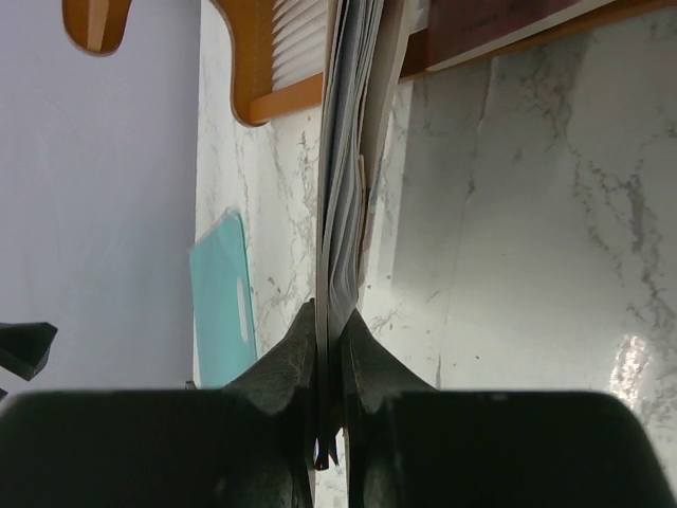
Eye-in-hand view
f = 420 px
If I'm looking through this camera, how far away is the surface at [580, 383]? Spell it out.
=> six inches
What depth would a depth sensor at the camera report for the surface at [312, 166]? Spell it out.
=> fourteen inches
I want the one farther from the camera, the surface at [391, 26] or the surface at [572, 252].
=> the surface at [572, 252]
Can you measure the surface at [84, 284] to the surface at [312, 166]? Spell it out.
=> twenty-two inches
